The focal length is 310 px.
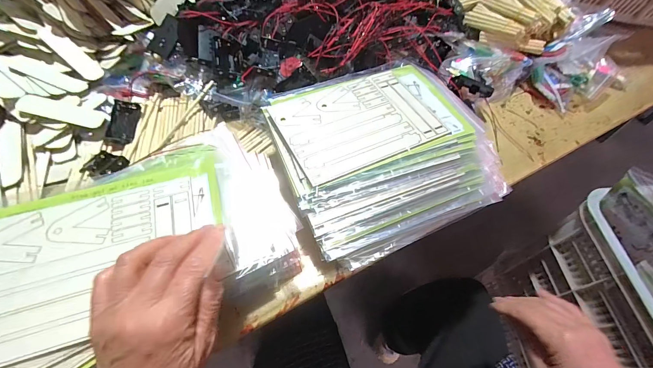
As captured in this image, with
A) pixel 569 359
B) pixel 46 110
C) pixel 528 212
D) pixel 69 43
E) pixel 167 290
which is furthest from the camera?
pixel 528 212

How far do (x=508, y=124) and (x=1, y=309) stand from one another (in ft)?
2.022

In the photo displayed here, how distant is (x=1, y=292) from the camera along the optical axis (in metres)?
0.254

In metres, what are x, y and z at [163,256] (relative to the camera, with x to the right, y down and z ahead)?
(-0.121, 0.054, 0.231)

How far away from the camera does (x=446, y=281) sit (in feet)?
2.093

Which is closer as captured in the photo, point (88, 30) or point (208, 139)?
point (208, 139)

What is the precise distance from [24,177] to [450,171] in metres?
0.512

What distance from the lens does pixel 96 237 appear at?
279 mm

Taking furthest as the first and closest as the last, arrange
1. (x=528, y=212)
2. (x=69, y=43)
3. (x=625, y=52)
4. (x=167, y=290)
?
(x=528, y=212), (x=625, y=52), (x=69, y=43), (x=167, y=290)

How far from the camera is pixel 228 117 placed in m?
0.458

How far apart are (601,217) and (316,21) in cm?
55.6

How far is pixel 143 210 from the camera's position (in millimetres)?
296

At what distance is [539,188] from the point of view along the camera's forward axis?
1.314 meters

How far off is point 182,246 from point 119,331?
0.213ft

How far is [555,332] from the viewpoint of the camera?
28.9 centimetres

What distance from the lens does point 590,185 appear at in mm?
1112

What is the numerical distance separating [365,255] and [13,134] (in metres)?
0.478

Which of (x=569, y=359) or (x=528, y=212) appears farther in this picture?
(x=528, y=212)

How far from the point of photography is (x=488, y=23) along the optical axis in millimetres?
525

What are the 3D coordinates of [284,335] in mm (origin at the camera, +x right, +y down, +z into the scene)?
(-67, 246, 501)

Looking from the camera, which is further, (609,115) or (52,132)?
(609,115)

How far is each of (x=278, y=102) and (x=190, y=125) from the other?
14.5cm

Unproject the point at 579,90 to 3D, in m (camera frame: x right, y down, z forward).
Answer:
(0.415, -0.152, 0.502)
